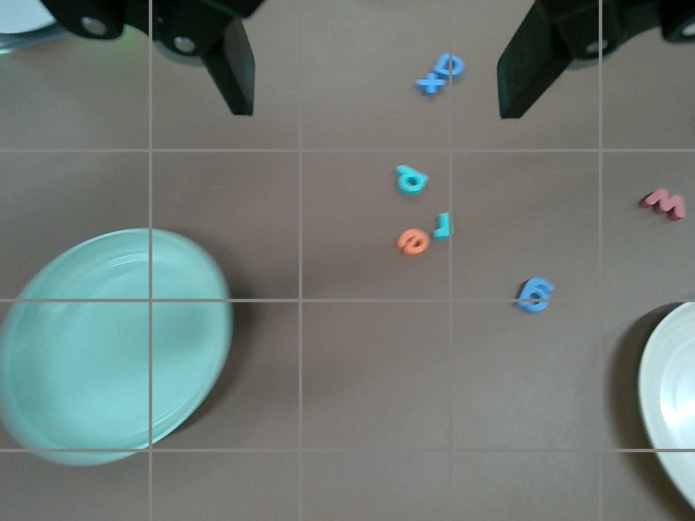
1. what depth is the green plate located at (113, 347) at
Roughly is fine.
~15 inches
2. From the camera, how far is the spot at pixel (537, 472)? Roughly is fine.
~13 inches
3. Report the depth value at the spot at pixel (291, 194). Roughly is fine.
~17 inches
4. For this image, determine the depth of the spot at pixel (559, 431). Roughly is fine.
~13 inches
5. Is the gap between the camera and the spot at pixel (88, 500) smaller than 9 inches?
no
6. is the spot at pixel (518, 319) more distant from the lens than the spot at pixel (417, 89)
no
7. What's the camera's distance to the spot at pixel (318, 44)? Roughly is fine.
~20 inches
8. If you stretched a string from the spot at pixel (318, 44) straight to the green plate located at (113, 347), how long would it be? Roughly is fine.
~16 inches
